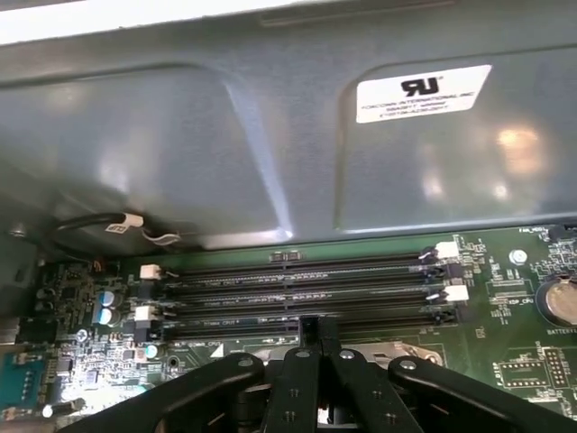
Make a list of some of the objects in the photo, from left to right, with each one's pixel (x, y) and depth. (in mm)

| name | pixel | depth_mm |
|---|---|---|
| black cable | [104, 218] | 147 |
| green computer motherboard | [221, 303] | 185 |
| black memory slot | [351, 325] | 175 |
| black memory slot | [354, 290] | 180 |
| black memory slot | [366, 295] | 178 |
| black memory slot | [407, 259] | 181 |

